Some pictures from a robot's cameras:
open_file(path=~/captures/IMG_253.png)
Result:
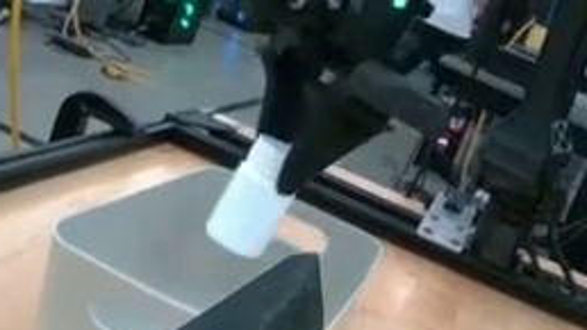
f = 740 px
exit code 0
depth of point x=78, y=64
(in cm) Point x=78, y=64 sits about 430.2 centimeters away.
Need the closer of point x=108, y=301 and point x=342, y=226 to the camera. It looks like point x=108, y=301 is nearer.
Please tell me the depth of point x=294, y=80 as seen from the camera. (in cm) It's roughly 45.9 centimeters from the lens.
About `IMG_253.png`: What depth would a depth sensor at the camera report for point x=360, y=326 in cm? Estimated at 57.1 centimeters.
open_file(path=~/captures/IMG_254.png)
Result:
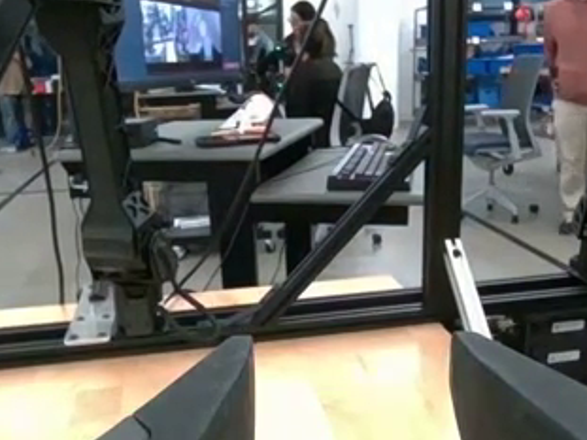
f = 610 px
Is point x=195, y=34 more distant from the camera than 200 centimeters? no
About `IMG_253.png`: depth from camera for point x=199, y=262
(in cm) 55.2 centimeters or so.
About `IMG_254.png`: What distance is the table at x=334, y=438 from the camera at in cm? 52.7 centimeters or so.
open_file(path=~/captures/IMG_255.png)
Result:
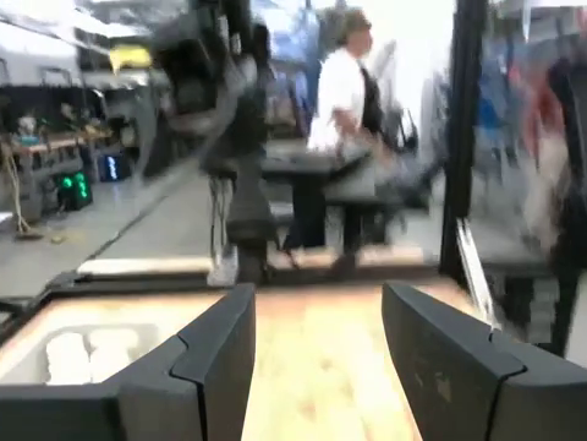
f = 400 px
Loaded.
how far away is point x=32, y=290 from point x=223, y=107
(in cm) Best guess: 316.1 centimeters.
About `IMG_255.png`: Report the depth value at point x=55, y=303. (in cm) It's about 68.0 centimeters away.
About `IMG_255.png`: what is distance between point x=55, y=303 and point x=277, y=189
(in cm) I'd say 69.7 centimeters.
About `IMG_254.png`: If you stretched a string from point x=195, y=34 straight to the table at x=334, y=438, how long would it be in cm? Close to 118.3 centimeters.
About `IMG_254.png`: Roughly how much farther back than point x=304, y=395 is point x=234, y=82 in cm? Roughly 114.3 centimeters.
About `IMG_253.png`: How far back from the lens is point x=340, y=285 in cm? The camera is 51.4 centimeters from point x=340, y=285.
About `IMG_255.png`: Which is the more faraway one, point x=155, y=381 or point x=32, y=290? Farther: point x=32, y=290
